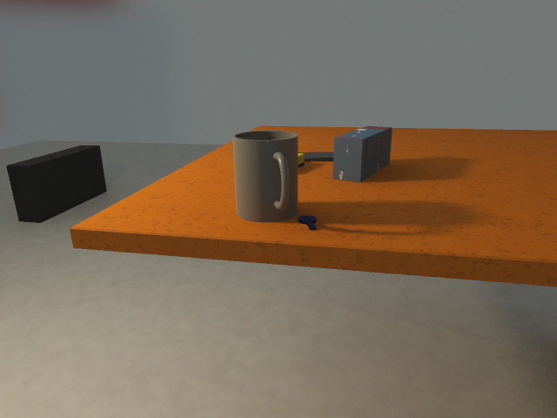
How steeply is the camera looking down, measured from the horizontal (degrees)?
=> Around 19 degrees
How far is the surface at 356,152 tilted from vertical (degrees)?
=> Around 0 degrees
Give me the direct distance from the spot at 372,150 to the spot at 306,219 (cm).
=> Around 27.7 centimeters
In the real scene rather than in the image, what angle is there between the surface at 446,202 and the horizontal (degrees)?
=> Around 0 degrees
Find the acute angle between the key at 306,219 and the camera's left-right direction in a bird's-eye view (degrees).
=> Around 81 degrees
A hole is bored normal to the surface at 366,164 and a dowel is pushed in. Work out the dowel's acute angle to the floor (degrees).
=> Around 0 degrees
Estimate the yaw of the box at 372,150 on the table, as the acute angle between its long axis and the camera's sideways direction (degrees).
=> Around 59 degrees
